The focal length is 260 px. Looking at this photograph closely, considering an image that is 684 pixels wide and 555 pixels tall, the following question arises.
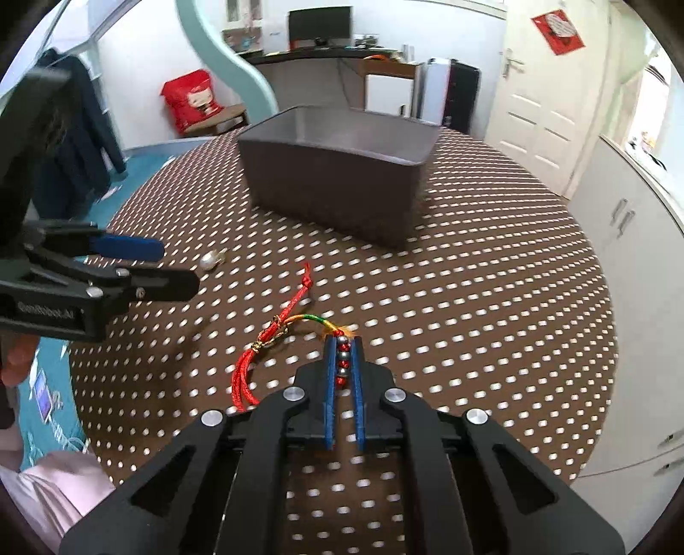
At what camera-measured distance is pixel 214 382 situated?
5.07 inches

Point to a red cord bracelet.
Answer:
(271, 334)

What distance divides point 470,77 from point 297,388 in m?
1.73

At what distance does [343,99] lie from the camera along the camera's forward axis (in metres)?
1.87

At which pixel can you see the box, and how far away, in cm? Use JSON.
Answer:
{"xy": [342, 179], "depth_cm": 15.8}

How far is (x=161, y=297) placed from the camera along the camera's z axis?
11.0cm

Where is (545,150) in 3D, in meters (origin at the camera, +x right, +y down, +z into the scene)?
(1.585, -1.000, 1.410)

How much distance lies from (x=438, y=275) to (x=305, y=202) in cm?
10.9

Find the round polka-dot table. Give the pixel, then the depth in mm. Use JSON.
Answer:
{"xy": [492, 299], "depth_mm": 162}

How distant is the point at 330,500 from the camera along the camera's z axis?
0.09 m

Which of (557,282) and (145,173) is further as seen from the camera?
(145,173)

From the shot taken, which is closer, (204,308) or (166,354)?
(166,354)

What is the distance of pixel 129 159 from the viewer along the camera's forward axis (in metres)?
1.01

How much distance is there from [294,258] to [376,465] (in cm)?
14.3

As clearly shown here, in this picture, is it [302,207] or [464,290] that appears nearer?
[464,290]

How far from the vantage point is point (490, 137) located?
1583 mm

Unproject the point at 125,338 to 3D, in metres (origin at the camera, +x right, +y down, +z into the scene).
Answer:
(-0.159, 0.044, 0.142)

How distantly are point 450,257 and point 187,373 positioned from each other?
197 millimetres

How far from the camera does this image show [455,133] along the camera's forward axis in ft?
1.17

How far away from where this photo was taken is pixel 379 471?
10.1cm
